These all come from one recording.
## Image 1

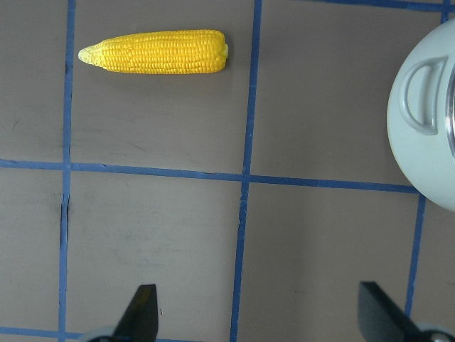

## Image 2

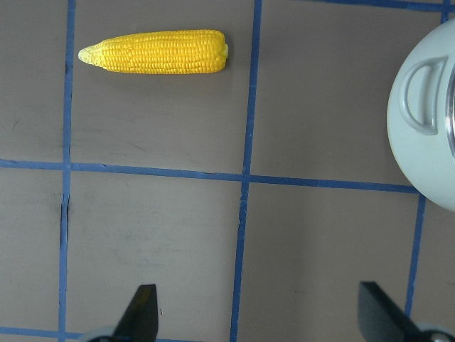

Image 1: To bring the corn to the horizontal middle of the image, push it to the right.
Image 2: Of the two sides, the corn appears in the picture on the left.
